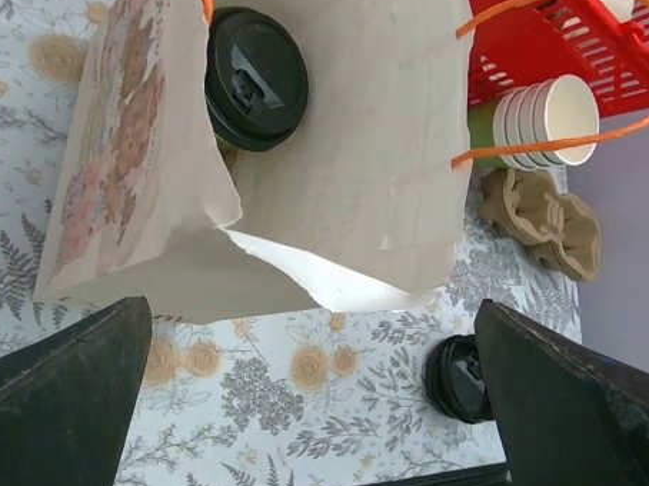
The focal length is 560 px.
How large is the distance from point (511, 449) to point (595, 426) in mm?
41

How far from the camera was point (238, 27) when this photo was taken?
340 mm

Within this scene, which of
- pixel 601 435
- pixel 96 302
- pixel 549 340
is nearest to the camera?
pixel 601 435

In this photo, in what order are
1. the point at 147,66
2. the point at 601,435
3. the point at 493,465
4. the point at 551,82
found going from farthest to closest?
the point at 493,465, the point at 551,82, the point at 147,66, the point at 601,435

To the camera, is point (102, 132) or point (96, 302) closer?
point (102, 132)

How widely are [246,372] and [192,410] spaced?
5.6 centimetres

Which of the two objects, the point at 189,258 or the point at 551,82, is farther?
the point at 551,82

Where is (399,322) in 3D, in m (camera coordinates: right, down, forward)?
(0.078, 0.083, 0.588)

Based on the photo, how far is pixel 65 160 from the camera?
39.8 centimetres

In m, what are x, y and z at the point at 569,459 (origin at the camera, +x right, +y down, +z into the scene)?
(0.042, 0.037, 0.096)

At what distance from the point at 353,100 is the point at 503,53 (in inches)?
11.31

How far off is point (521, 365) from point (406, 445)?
0.481 m

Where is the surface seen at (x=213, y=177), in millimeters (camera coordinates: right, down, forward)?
(-35, -20, 176)

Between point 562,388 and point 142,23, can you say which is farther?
point 142,23

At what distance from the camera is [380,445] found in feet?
1.785

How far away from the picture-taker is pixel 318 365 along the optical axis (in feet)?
1.690

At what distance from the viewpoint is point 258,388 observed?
47.2 centimetres

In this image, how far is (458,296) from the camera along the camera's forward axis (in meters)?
0.654

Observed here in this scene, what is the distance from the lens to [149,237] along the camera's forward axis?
0.697 feet

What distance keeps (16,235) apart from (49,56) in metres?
0.138

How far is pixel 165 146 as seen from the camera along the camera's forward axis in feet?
0.685

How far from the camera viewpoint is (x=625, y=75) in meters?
0.549

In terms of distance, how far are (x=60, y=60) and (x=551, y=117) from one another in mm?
430
